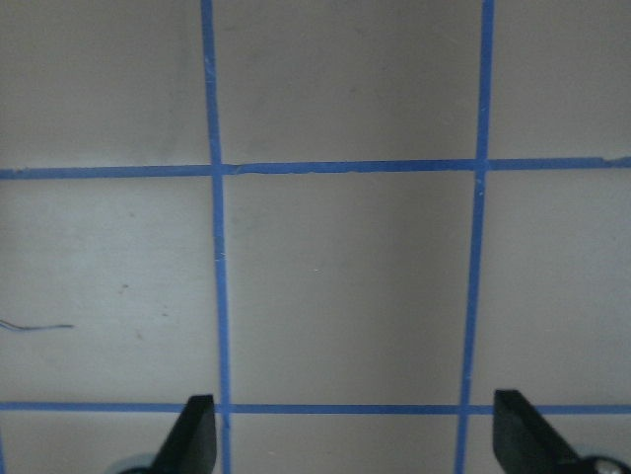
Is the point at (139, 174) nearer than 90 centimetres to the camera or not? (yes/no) Yes.
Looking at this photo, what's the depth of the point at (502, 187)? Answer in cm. 41.5 centimetres.
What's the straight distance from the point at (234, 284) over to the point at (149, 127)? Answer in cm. 16.4 centimetres.
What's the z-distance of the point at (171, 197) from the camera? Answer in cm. 42.5 centimetres.
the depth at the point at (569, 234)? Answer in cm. 42.3 centimetres.
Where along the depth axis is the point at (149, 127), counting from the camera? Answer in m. 0.413 metres.
